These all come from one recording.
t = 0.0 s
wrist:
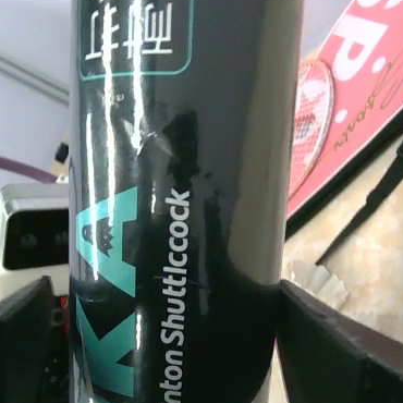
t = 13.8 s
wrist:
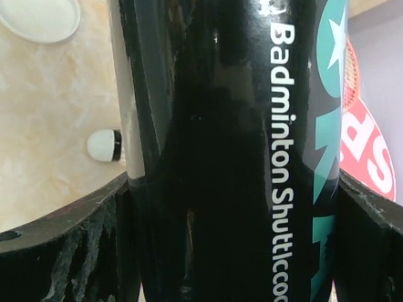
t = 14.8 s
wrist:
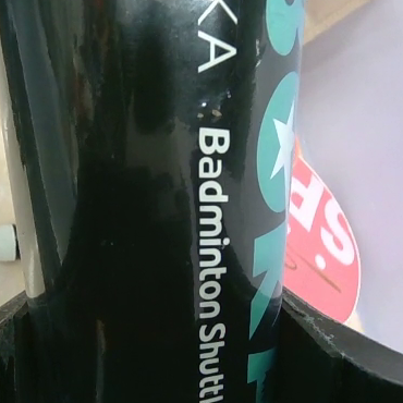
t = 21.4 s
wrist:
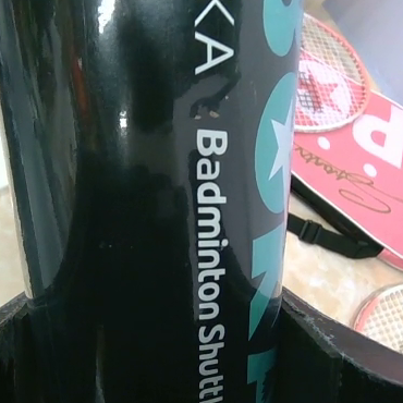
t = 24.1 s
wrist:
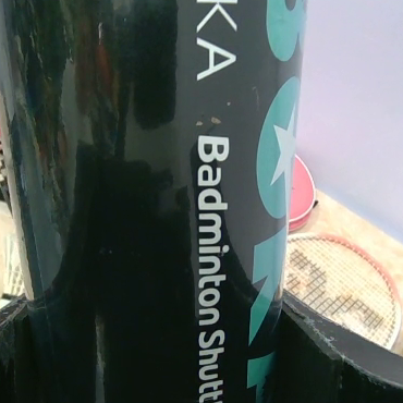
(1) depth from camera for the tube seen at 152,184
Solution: That's 7.6 centimetres.
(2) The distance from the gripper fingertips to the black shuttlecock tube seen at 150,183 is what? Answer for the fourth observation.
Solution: It's 7.8 centimetres.
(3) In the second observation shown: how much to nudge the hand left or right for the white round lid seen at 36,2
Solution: Around 17.1 centimetres left.
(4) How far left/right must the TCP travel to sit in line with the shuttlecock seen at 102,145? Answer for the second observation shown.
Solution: Around 11.2 centimetres left.
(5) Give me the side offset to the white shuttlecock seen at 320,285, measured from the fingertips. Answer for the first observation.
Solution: Should be 16.0 centimetres right.
